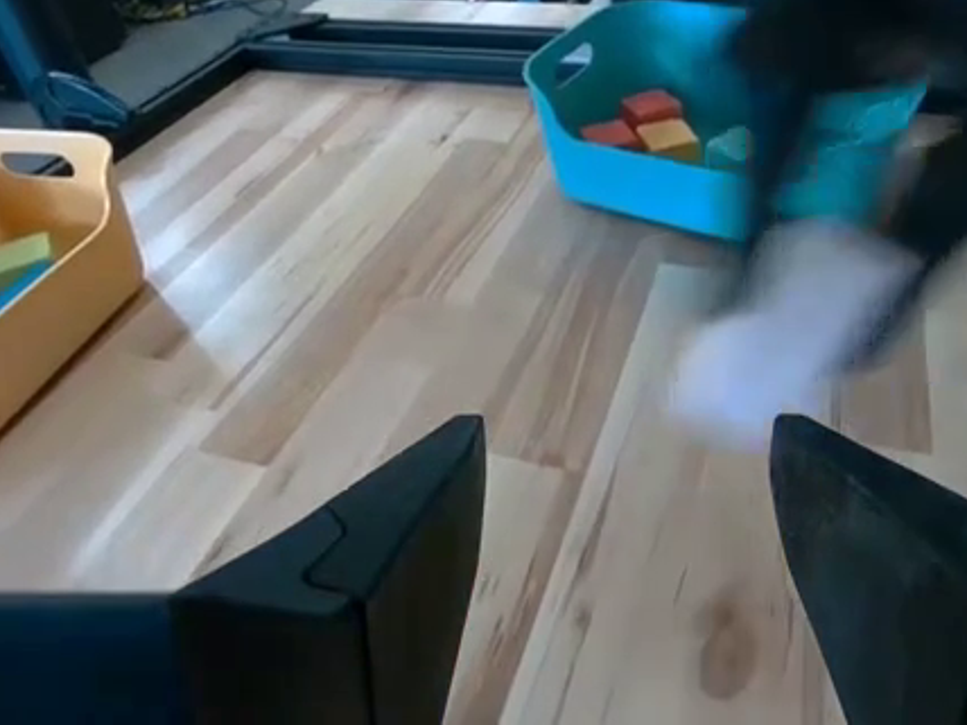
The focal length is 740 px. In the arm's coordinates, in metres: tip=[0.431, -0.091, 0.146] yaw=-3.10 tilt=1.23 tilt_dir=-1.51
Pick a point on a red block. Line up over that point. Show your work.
Red block: at (651, 105)
Going straight down, the gripper lands: below the picture
Gap right in the picture ≈ 0.036 m
Gap up in the picture ≈ 0.379 m
Picture right, in the arm's axes = (cos(yaw), sin(yaw)) = (cos(-3.10), sin(-3.10)) = (-0.999, -0.042)
Picture up, in the arm's axes = (-sin(yaw), cos(yaw)) = (0.042, -0.999)
Move = gap right · picture right + gap up · picture up = 0.036 · (-0.999, -0.042) + 0.379 · (0.042, -0.999) = (-0.020, -0.380) m
Goal = tip + move = (0.431, -0.091) + (-0.020, -0.380) = (0.411, -0.471) m
Distance to move = √((-0.020)² + (-0.380)²) = 0.381 m
Already lined up (within 0.02 m)? 0.381 ≥ 0.02, so no
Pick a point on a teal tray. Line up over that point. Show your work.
Teal tray: at (651, 37)
Going straight down, the gripper lands: below the picture
Gap right in the picture ≈ 0.041 m
Gap up in the picture ≈ 0.431 m
Picture right, in the arm's axes = (cos(yaw), sin(yaw)) = (cos(-3.10), sin(-3.10)) = (-0.999, -0.042)
Picture up, in the arm's axes = (-sin(yaw), cos(yaw)) = (0.042, -0.999)
Move = gap right · picture right + gap up · picture up = 0.041 · (-0.999, -0.042) + 0.431 · (0.042, -0.999) = (-0.023, -0.432) m
Goal = tip + move = (0.431, -0.091) + (-0.023, -0.432) = (0.408, -0.523) m
Distance to move = √((-0.023)² + (-0.432)²) = 0.433 m
Already lined up (within 0.02 m)? 0.433 ≥ 0.02, so no
